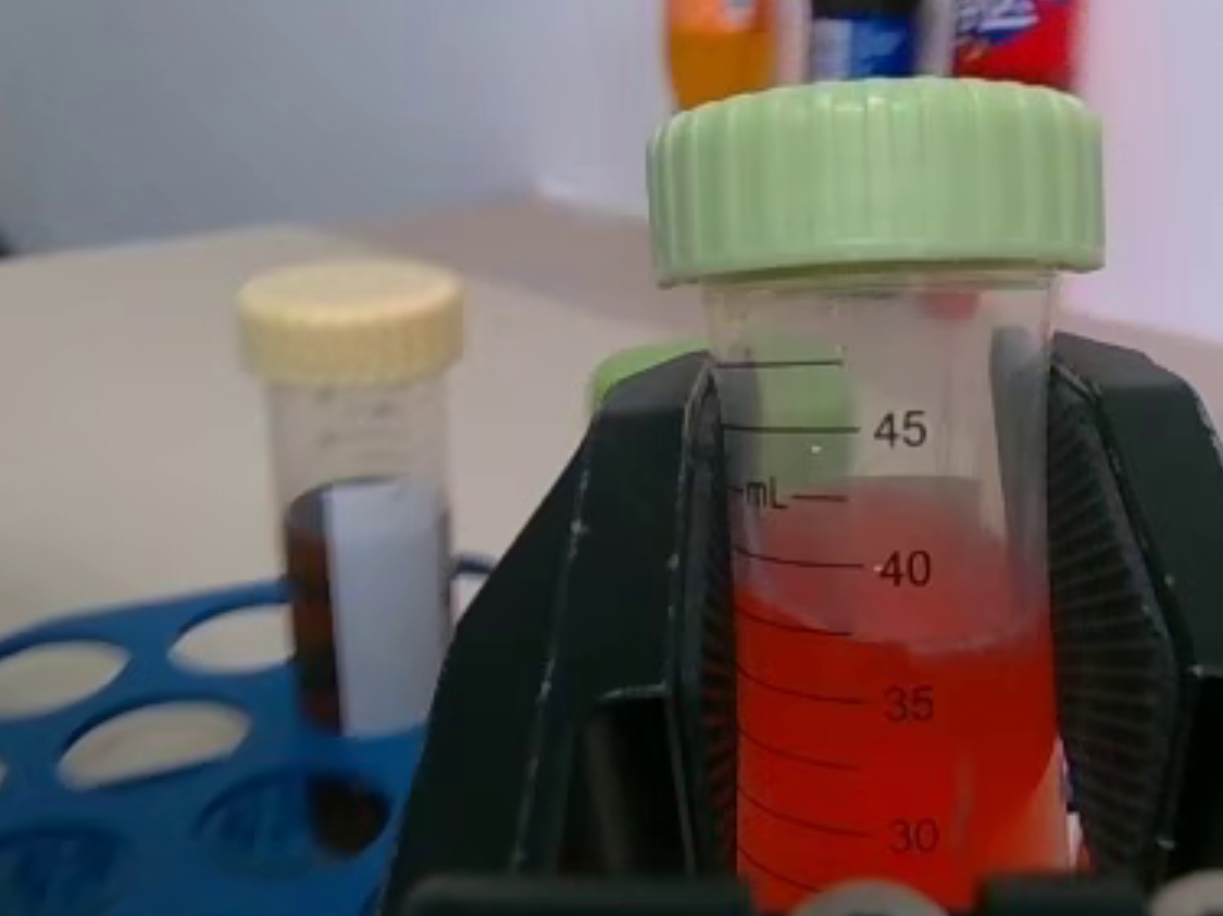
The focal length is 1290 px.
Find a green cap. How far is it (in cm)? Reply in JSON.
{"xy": [865, 174], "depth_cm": 8.0}
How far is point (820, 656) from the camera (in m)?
0.092
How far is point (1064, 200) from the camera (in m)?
0.084
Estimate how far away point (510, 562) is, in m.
0.074
